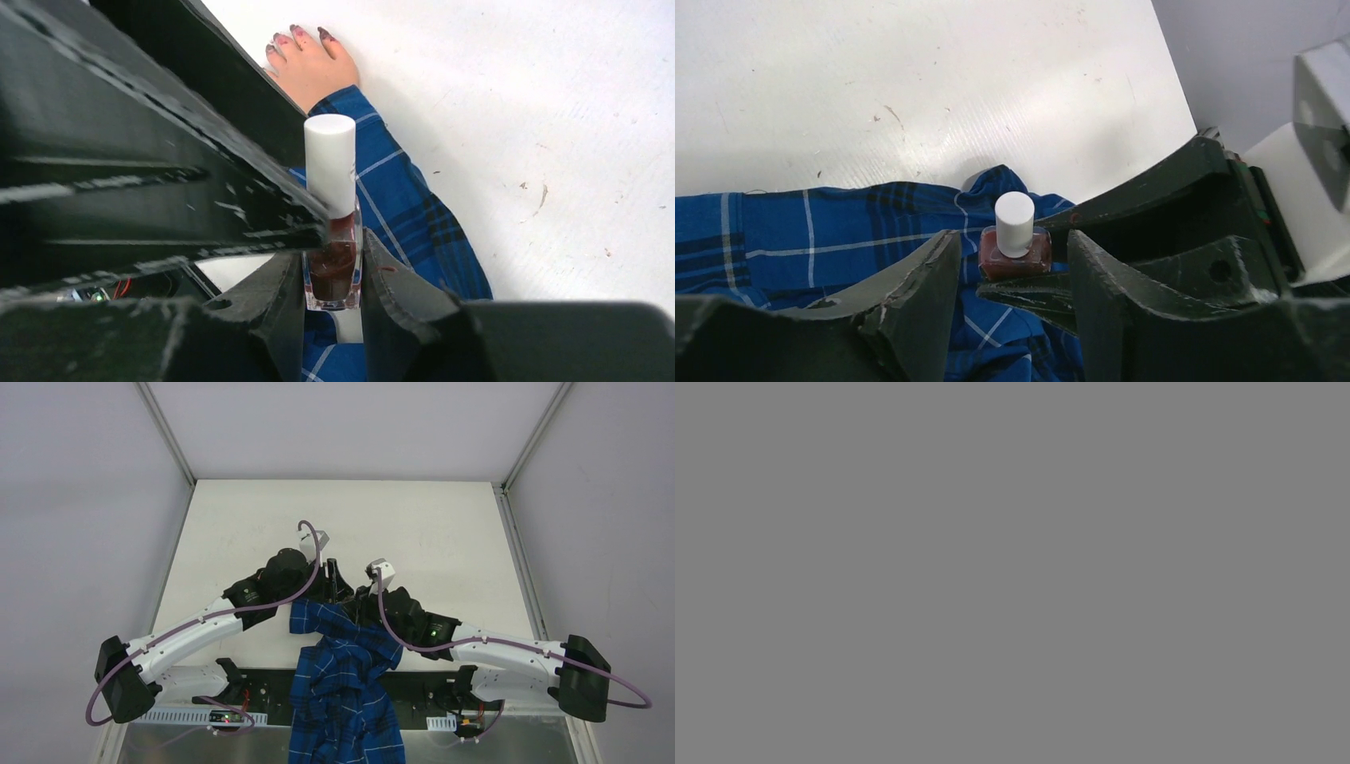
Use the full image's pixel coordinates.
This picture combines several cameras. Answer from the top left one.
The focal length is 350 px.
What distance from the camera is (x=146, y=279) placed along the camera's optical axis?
387mm

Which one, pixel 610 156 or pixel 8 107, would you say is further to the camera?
pixel 610 156

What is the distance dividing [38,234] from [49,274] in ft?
0.035

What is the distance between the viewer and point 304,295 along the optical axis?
0.115 metres

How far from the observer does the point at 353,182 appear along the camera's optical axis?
110mm

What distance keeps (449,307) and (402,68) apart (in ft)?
1.050

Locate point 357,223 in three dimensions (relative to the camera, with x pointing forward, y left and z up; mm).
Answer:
(116, -7, -11)

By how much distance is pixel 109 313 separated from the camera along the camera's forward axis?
0.033 m

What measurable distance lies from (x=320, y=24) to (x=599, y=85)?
292 mm

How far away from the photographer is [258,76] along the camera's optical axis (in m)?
0.119

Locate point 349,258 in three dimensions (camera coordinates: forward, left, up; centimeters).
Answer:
(11.1, -0.4, -2.2)

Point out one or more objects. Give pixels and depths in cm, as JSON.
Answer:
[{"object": "blue plaid sleeve", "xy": [401, 203], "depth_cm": 26.2}, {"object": "nails", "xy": [298, 32], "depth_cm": 38.6}, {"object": "white table", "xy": [519, 120], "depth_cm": 29.0}]

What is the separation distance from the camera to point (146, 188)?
0.076 meters

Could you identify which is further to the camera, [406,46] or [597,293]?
[406,46]

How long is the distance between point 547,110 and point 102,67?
312 millimetres

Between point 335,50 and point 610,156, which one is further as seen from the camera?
point 335,50

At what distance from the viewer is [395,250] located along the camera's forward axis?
251mm

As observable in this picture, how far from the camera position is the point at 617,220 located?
24.2cm
